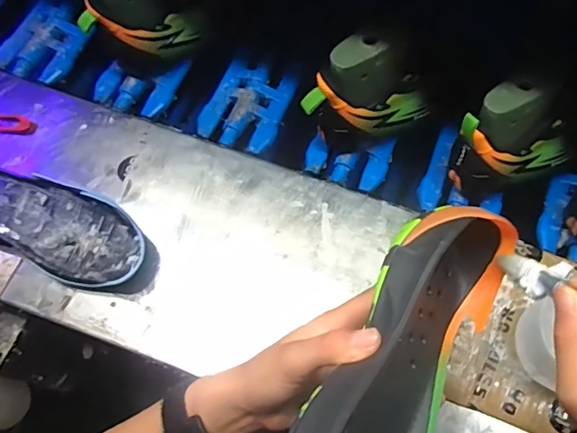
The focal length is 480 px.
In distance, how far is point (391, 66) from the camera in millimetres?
490

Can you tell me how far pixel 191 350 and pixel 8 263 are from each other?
20.4 centimetres

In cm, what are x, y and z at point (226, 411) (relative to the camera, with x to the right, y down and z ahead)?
(-3.8, 12.2, 28.9)

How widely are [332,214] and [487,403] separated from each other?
0.788 feet

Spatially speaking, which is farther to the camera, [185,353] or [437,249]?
[185,353]

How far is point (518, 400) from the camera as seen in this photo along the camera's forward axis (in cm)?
40.7

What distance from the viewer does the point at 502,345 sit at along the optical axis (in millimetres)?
426

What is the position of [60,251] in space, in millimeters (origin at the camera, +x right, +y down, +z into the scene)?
(-223, 37, 493)

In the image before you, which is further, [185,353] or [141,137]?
[141,137]

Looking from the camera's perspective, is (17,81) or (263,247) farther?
(17,81)

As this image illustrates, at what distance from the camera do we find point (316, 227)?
0.50 metres

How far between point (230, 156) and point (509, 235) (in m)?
0.33

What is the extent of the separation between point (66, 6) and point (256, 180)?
1.293ft

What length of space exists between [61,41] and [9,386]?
0.44 m

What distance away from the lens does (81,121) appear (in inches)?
22.63

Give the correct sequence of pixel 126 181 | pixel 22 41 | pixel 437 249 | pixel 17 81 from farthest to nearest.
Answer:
pixel 22 41, pixel 17 81, pixel 126 181, pixel 437 249

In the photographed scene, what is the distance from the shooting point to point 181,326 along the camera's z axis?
477 millimetres

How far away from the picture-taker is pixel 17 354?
533mm

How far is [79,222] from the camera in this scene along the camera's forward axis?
0.51 m

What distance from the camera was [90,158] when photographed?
0.56 m

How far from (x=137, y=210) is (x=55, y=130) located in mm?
144

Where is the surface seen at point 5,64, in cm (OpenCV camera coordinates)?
(-35.6, -18.9, 66.8)

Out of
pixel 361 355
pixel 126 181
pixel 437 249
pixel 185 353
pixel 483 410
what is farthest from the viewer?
pixel 126 181
